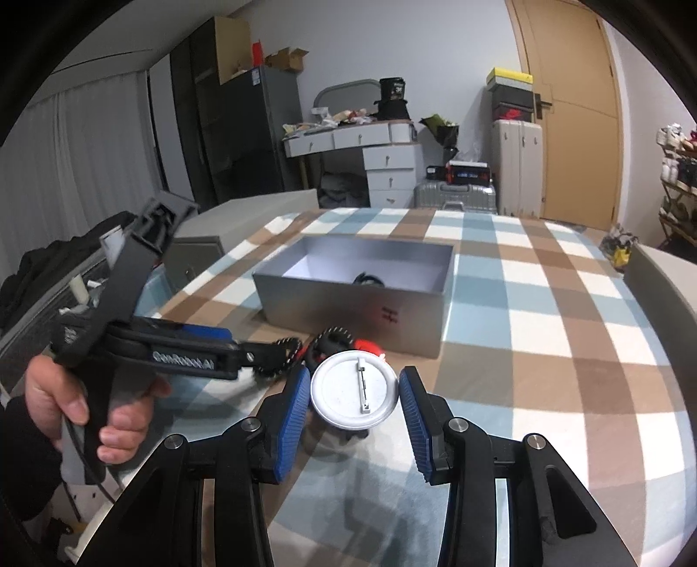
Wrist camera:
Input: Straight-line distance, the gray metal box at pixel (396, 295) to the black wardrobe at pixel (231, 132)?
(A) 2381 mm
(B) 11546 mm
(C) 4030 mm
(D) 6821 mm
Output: (A) 2381 mm
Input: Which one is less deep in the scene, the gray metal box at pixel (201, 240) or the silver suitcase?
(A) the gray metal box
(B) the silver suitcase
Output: (A) the gray metal box
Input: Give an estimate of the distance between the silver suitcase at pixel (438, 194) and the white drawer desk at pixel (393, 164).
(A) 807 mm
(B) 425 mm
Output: (B) 425 mm
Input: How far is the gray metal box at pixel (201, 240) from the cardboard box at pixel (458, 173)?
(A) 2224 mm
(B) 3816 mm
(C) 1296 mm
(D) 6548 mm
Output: (C) 1296 mm
